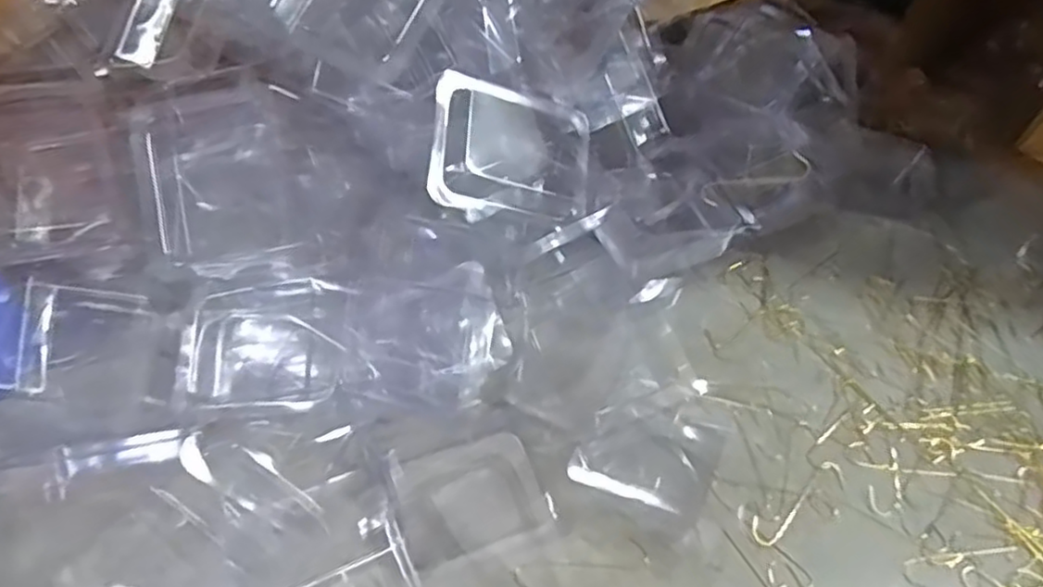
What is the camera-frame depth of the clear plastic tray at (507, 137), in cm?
38.4
